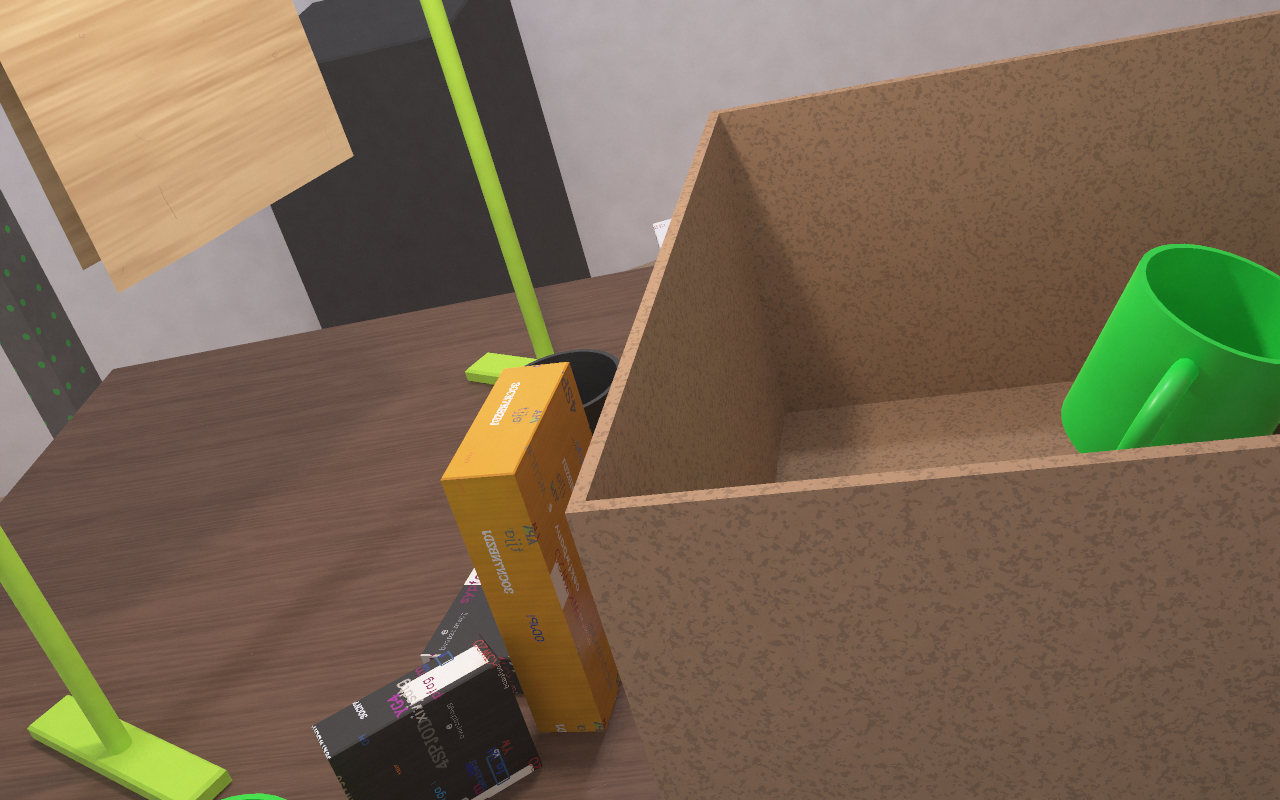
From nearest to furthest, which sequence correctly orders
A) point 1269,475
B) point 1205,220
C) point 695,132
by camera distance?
1. point 1269,475
2. point 1205,220
3. point 695,132

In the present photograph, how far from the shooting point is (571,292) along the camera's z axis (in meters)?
1.140

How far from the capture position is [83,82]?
658 mm

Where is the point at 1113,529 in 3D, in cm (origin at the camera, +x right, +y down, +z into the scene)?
(15.2, 4.2, 41.3)

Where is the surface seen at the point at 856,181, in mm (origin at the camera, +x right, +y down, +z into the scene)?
(132, -133, 780)

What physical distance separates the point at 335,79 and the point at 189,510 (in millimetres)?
1349

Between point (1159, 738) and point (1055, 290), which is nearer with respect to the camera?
point (1159, 738)

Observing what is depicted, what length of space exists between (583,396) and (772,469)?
12.8 cm

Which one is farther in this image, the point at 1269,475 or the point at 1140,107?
the point at 1140,107

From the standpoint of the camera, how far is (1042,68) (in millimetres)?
725

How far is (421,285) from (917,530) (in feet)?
6.566

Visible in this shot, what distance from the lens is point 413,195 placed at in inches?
88.85

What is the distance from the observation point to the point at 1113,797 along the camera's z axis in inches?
18.76

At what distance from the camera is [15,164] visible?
2.809 m

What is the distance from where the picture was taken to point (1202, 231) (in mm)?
760

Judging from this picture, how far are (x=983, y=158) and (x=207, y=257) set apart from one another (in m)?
2.575

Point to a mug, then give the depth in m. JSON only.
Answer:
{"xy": [1182, 356], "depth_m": 0.510}

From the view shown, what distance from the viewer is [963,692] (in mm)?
461
